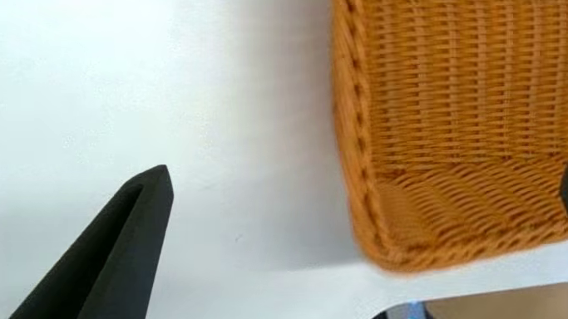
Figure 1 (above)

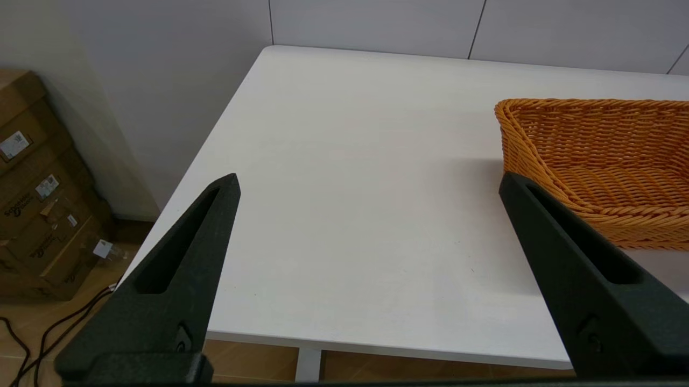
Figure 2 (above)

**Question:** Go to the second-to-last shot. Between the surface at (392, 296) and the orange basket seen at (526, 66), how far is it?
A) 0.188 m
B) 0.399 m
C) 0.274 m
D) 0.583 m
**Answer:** A)

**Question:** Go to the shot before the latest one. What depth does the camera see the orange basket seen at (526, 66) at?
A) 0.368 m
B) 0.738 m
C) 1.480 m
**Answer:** A)

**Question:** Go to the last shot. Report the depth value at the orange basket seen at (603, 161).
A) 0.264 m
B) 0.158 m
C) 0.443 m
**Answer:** C)

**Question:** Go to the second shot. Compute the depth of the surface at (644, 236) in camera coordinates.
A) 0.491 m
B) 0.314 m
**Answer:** B)

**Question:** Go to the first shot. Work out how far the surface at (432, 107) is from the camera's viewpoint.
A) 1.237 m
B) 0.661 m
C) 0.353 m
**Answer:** C)

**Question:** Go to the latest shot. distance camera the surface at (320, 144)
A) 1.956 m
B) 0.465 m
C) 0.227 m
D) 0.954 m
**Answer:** B)

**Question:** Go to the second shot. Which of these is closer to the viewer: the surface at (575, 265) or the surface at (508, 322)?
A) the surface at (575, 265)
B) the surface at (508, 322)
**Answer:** A)

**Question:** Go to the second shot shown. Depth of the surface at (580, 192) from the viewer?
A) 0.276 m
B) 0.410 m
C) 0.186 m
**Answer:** B)

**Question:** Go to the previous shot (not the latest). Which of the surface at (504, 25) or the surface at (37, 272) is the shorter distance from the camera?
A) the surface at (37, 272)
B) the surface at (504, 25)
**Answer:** A)

